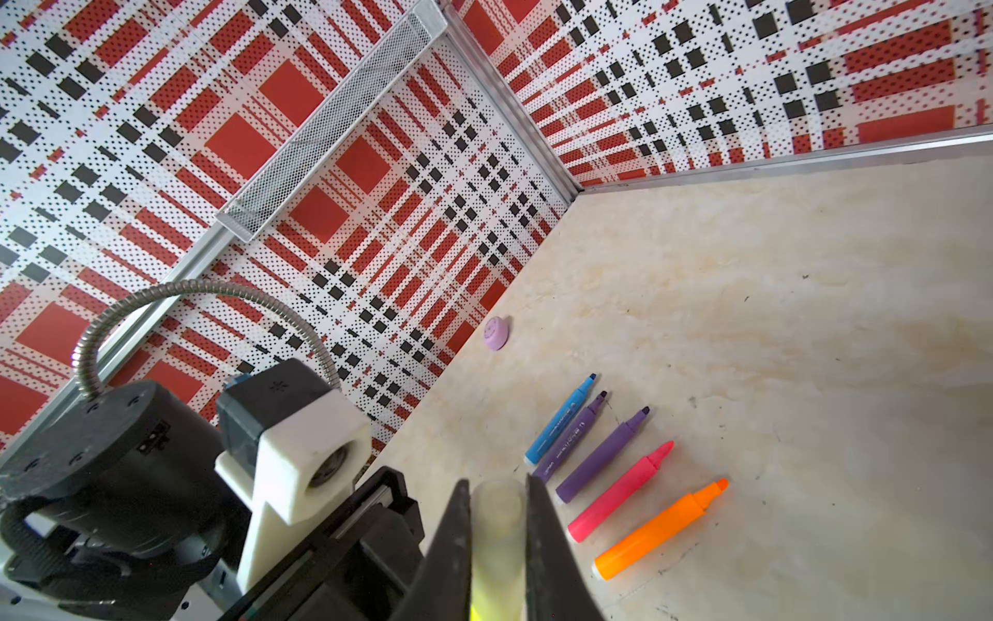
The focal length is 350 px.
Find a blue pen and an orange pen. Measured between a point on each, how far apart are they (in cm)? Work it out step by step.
Blue pen: at (563, 417), depth ≈ 39.6 cm
Orange pen: at (691, 505), depth ≈ 26.2 cm
Gap in the image plane ≈ 7.5 cm
Depth gap = 39.6 − 26.2 = 13.4 cm
Total distance = √(gap in the image plane² + depth gap²) = √(7.5² + 13.4²) = 15.4 cm
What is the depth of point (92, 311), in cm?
50.7
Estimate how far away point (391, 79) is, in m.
0.571
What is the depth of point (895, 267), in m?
0.272
